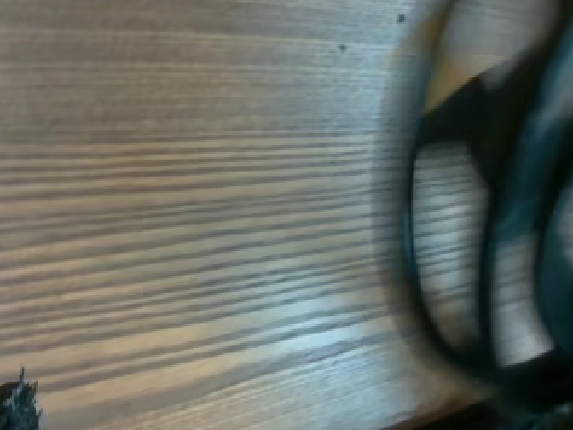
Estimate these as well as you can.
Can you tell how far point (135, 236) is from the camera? 255 mm.
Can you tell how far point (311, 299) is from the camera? 315 mm.
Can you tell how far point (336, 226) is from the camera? 306 mm.
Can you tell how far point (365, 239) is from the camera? 320 mm.
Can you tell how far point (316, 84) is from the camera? 272 mm.
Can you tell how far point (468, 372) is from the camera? 412 mm.
